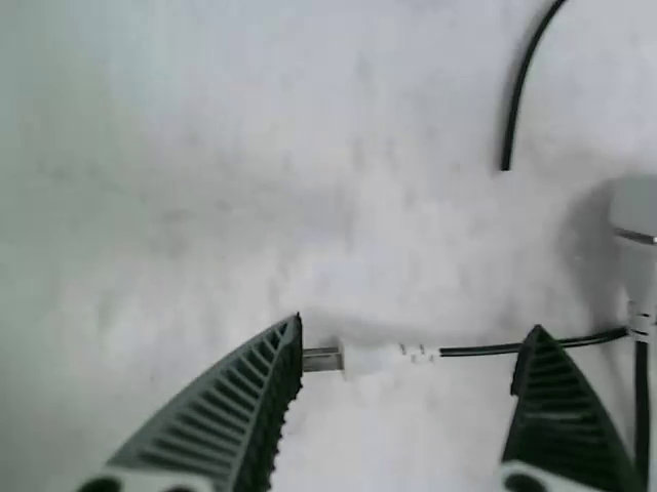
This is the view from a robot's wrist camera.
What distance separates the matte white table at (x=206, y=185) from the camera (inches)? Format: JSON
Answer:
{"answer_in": 7.1}
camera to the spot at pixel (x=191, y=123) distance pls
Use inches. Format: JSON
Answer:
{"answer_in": 7.0}
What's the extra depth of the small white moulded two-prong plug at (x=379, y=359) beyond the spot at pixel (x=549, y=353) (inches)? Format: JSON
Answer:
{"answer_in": 3.0}
